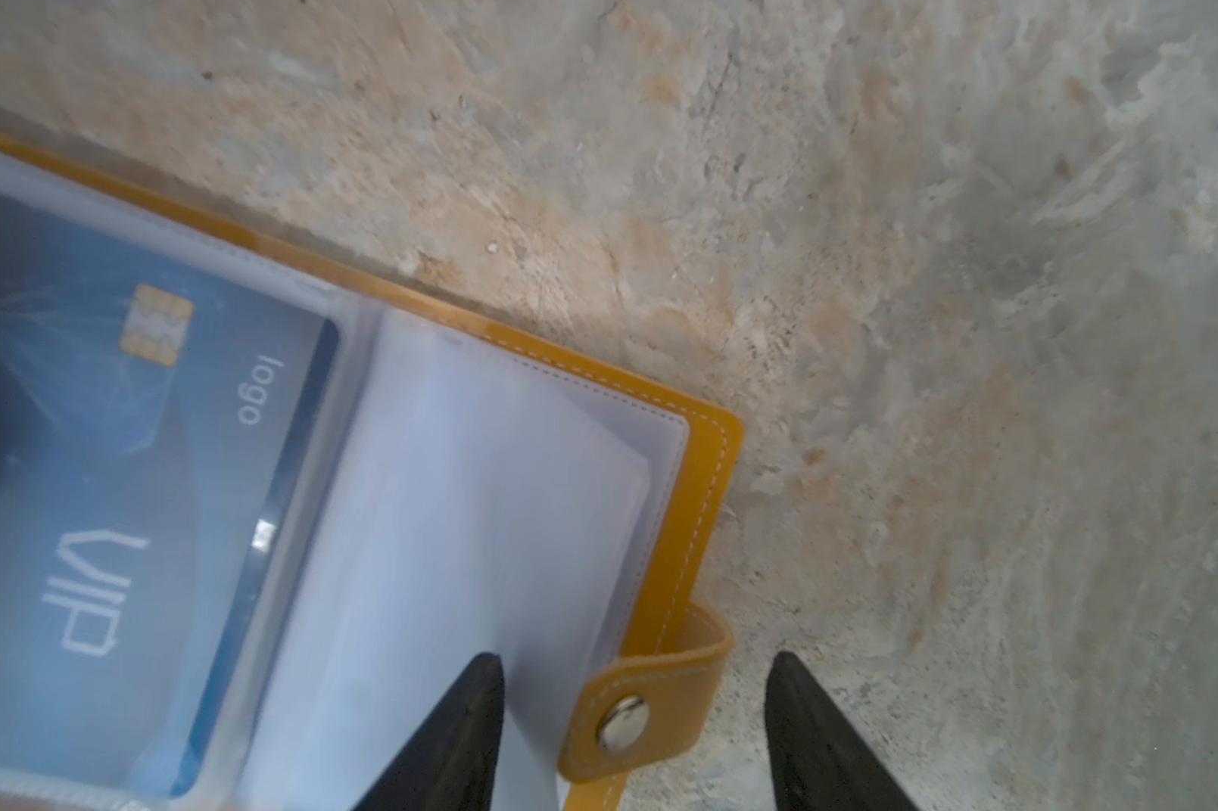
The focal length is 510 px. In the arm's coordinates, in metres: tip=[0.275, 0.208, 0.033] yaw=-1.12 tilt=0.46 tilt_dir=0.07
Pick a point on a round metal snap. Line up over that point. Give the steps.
Round metal snap: at (623, 724)
Going straight down, the gripper lands at: (618, 685)
Error right in the image ~ 0.000 m
Error up in the image ~ -0.003 m
Image right, in the arm's axes = (cos(yaw), sin(yaw)) = (cos(-1.12), sin(-1.12)) = (0.436, -0.900)
Image up, in the arm's axes = (-sin(yaw), cos(yaw)) = (0.900, 0.436)
Move = error right * image right + error up * image up = 0.000 * (0.436, -0.900) + (-0.003) * (0.900, 0.436) = (-0.003, -0.001) m
Goal = tip + move = (0.275, 0.208) + (-0.003, -0.001) = (0.272, 0.207) m
Distance to move = sqrt((-0.003)**2 + (-0.001)**2) = 0.003 m
Lined up already (within 0.02 m)? 0.003 < 0.02, so yes
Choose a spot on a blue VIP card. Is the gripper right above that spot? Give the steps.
Blue VIP card: at (123, 383)
Going straight down, the gripper lands at: (618, 685)
Error right in the image ~ -0.082 m
Error up in the image ~ 0.052 m
Image right, in the arm's axes = (cos(yaw), sin(yaw)) = (cos(-1.12), sin(-1.12)) = (0.436, -0.900)
Image up, in the arm's axes = (-sin(yaw), cos(yaw)) = (0.900, 0.436)
Move = error right * image right + error up * image up = -0.082 * (0.436, -0.900) + 0.052 * (0.900, 0.436) = (0.011, 0.096) m
Goal = tip + move = (0.275, 0.208) + (0.011, 0.096) = (0.286, 0.304) m
Distance to move = sqrt(0.011**2 + 0.096**2) = 0.097 m
Lined up (within 0.02 m)? 0.097 >= 0.02, so no
